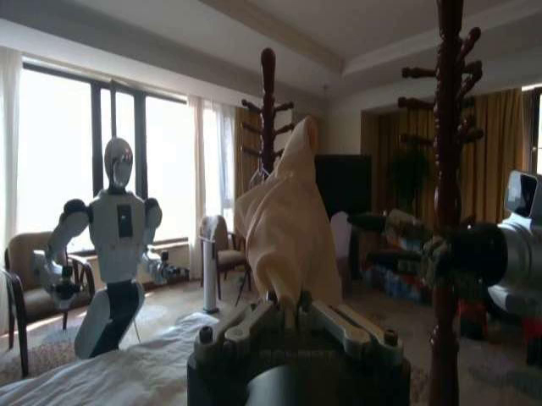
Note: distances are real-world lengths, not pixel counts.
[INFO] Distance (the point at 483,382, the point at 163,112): 4.86 m
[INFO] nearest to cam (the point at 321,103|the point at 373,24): The point at 373,24
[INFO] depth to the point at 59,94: 3.62 m
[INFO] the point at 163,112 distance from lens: 4.61 m
